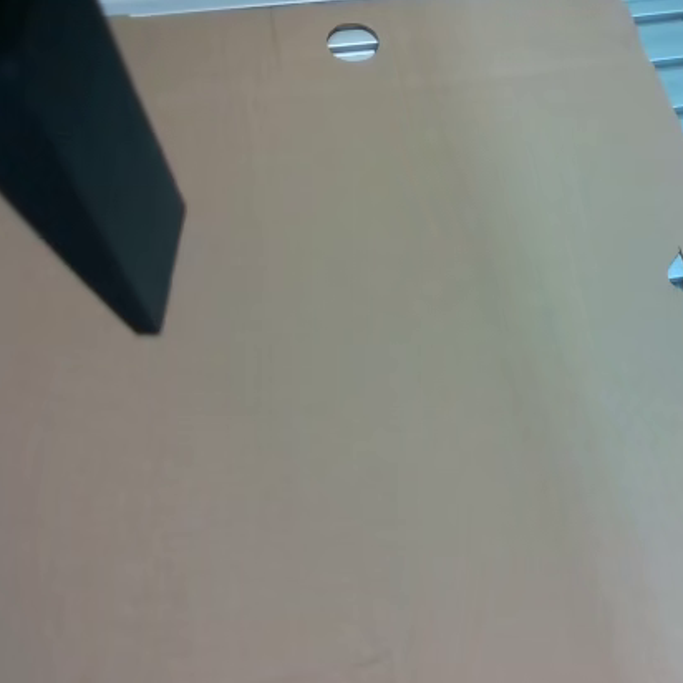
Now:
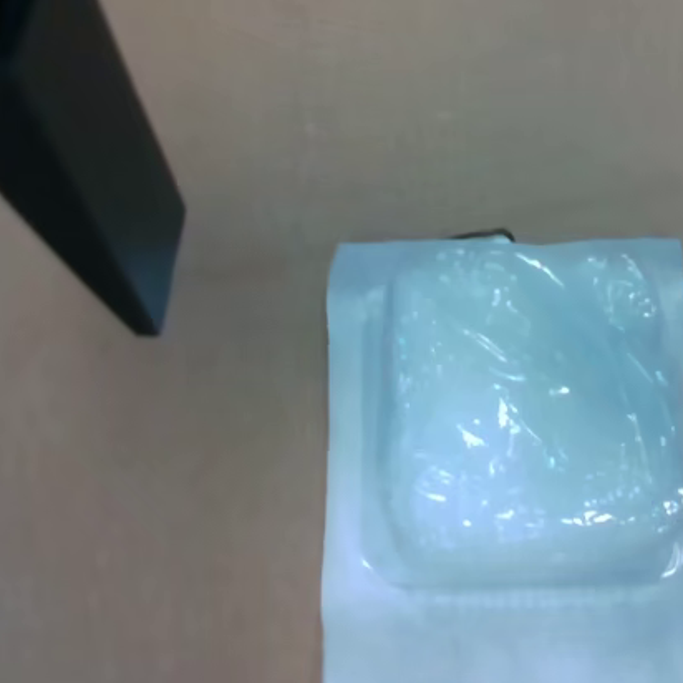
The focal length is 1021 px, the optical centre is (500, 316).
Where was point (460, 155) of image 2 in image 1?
out of view
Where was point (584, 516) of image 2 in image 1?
out of view
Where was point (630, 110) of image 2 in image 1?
out of view
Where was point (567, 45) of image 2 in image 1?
out of view
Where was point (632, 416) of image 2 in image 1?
out of view
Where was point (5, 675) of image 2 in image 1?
out of view
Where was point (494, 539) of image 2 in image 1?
out of view
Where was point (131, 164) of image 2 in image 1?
on the gripper
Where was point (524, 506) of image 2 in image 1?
out of view
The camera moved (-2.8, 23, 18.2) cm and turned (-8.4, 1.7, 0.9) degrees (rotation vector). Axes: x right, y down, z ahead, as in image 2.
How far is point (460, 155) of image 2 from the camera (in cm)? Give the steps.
Match in image 1: out of view, so can't triangulate
Depth ≈ 21.5 cm
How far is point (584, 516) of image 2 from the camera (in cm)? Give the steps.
Match in image 1: out of view, so can't triangulate
Depth ≈ 16.1 cm
